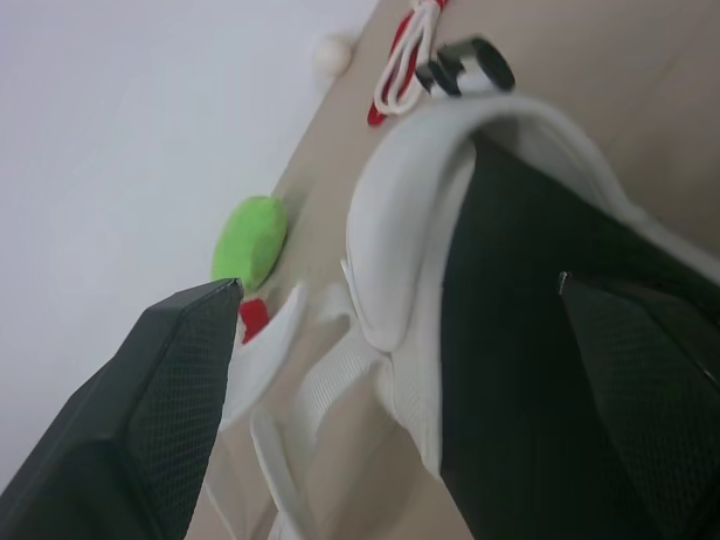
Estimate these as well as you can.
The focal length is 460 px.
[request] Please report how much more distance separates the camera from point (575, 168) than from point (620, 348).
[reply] 3.1 centimeters.
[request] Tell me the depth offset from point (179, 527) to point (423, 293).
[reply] 5.5 centimeters.
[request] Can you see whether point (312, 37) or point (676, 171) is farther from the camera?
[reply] Point (312, 37).
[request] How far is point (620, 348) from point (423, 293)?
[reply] 5.4 centimeters.
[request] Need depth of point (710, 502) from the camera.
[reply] 6.1 centimeters.
